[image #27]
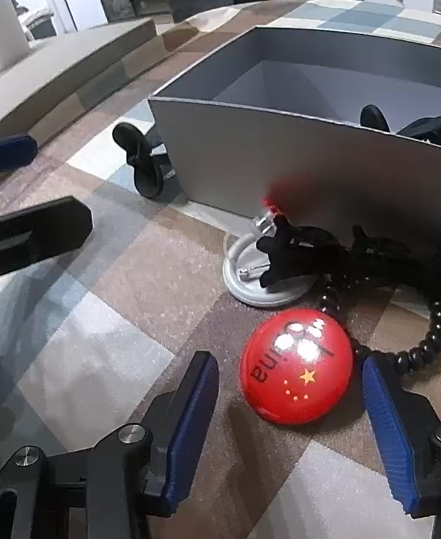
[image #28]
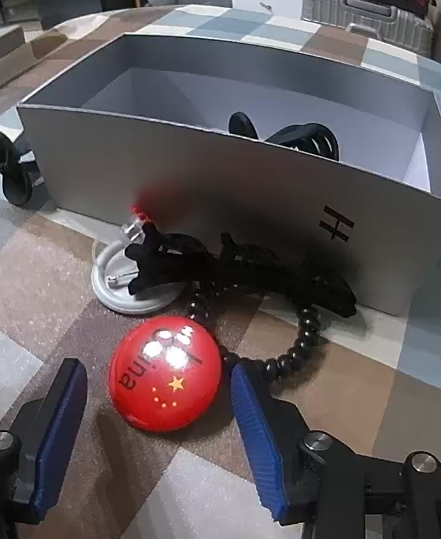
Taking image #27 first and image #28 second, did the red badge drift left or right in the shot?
Left.
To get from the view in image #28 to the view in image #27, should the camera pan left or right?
Left.
